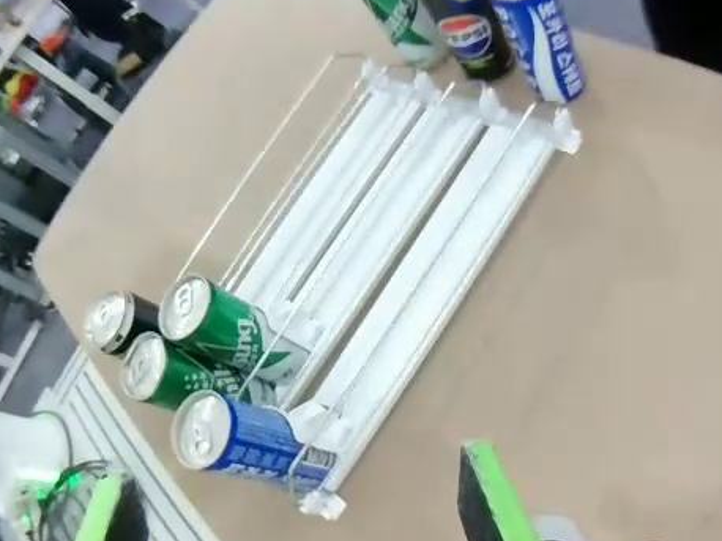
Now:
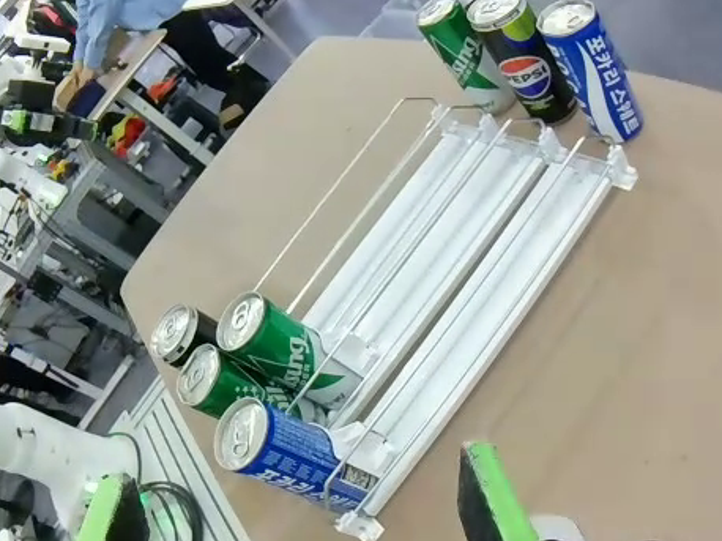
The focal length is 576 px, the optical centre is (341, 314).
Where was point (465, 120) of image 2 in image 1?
[397, 78]
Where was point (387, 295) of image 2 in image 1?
[325, 263]
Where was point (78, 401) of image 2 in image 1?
out of view
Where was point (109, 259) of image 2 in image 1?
[10, 222]
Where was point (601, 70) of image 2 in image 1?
[550, 34]
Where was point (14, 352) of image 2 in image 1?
out of view
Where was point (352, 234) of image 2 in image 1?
[281, 197]
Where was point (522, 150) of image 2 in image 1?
[460, 111]
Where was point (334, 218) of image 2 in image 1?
[261, 181]
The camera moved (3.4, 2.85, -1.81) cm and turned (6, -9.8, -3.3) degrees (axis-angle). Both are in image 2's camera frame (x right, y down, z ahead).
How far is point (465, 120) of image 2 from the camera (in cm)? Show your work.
Same point in image 1: (397, 78)
Lens distortion: too large to triangulate
Estimated depth ≈ 60.5 cm
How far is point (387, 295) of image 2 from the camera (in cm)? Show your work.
Same point in image 1: (325, 263)
Lens distortion: small
Without the rotation = (325, 263) rotated by (-6, 9.8, 3.3) degrees = (425, 325)
Shift in x = 425 - 387 = 38 px
Pixels from centre = 425 - 341 = 84 px
Depth = (focal length × move right - pixels from centre × move ahead) / shift = (576 × 3.4 - 84 × (-1.81)) / 38 = (1958.4 - (-152.04)) / 38 = 2110.44 / 38 = 55.5 cm
